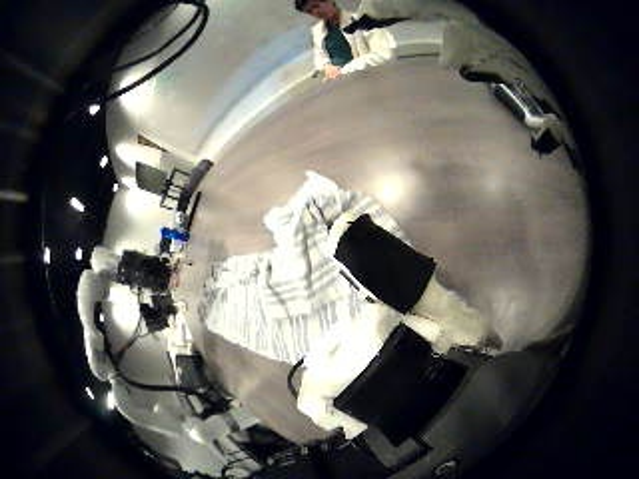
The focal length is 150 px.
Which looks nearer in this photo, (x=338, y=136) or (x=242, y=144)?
(x=338, y=136)

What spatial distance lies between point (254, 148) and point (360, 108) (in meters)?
0.47

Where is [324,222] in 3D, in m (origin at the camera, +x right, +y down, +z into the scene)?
(0.014, -0.019, 0.211)

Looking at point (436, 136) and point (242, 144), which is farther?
point (242, 144)

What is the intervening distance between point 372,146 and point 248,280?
0.39m

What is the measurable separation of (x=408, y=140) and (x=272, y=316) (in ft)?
1.30

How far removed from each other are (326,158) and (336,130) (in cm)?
8.8

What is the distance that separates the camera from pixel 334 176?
0.947 feet

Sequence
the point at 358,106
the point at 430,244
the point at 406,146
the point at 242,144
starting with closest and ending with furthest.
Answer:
the point at 430,244 → the point at 406,146 → the point at 358,106 → the point at 242,144

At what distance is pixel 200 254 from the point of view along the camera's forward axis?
2.178 feet

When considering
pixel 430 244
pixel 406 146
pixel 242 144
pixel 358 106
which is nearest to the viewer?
pixel 430 244

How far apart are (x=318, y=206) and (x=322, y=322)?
0.17 meters

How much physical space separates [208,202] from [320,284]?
0.89 m

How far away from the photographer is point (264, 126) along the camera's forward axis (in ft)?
1.93

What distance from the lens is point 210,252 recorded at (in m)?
0.57

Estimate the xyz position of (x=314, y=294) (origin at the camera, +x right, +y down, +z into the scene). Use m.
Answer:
(0.000, 0.084, 0.207)

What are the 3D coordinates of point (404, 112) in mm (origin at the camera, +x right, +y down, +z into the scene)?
(188, -256, 226)

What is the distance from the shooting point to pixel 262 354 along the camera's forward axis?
269mm

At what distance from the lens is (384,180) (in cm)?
22.8

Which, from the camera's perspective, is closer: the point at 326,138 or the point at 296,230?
the point at 296,230

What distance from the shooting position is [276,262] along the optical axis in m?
0.24

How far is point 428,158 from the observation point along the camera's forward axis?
191mm

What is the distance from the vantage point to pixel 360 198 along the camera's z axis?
0.630 ft
